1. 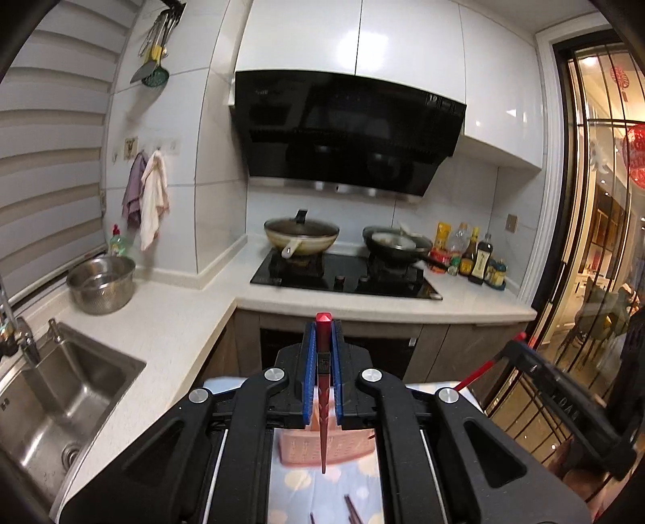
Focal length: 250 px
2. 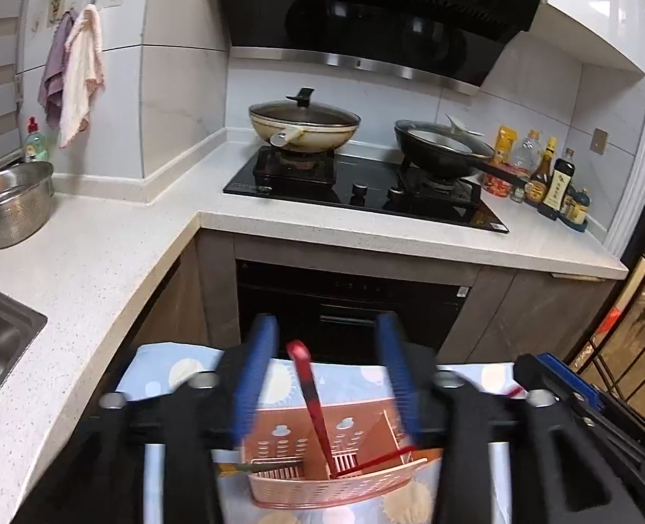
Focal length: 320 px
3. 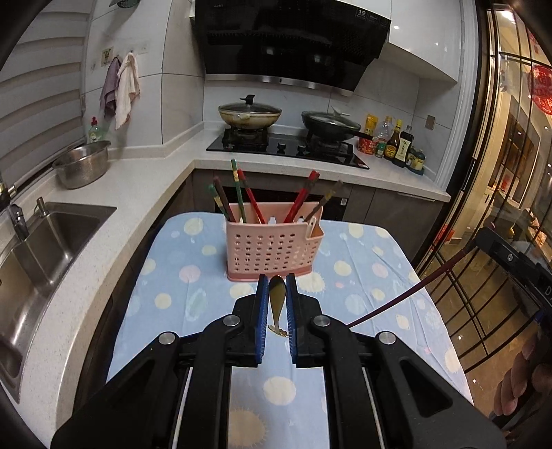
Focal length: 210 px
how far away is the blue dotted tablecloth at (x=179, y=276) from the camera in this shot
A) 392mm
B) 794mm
A)

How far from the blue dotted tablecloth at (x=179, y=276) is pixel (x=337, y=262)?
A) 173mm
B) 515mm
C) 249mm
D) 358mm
D)

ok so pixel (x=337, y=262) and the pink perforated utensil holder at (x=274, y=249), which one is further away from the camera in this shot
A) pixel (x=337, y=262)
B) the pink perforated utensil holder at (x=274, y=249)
A)

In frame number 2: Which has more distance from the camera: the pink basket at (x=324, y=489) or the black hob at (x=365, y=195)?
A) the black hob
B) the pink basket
A)

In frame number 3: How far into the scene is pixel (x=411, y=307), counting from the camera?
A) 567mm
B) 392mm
B)

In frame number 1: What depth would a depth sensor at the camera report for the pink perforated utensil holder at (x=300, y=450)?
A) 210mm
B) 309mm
B)

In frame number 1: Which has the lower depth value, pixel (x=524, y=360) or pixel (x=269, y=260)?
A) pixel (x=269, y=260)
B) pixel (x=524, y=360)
B)

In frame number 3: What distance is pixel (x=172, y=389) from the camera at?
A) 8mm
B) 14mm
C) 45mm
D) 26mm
C)

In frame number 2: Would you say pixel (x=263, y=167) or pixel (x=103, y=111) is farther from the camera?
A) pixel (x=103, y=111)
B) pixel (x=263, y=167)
B)

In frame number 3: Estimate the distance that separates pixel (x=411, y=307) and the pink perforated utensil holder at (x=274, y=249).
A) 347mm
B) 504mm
A)

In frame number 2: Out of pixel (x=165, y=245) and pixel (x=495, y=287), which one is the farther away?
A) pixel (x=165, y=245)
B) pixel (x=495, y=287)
B)

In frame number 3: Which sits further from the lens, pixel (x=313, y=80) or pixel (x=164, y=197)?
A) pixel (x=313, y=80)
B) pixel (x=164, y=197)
A)

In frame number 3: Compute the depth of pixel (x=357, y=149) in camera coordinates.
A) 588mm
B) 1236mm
B)

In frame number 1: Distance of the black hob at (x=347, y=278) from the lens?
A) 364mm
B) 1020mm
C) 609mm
B)

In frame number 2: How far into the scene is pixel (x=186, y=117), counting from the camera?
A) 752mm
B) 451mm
A)

